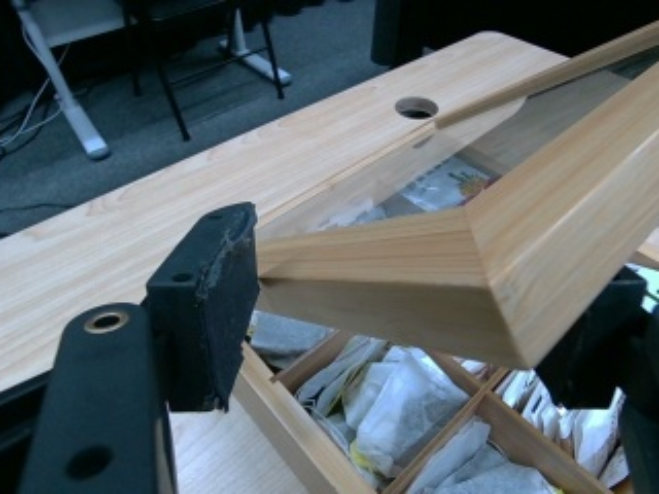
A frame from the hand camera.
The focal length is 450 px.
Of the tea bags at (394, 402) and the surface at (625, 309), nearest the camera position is the surface at (625, 309).
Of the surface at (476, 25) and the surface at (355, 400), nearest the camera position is the surface at (355, 400).
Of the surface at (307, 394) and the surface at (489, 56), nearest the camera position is the surface at (307, 394).
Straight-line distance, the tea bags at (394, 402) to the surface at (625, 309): 149mm.
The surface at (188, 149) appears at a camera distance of 1639mm.
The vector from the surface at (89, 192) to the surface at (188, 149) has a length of 359mm.
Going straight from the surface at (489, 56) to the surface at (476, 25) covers 692mm.
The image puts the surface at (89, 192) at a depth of 1490mm.
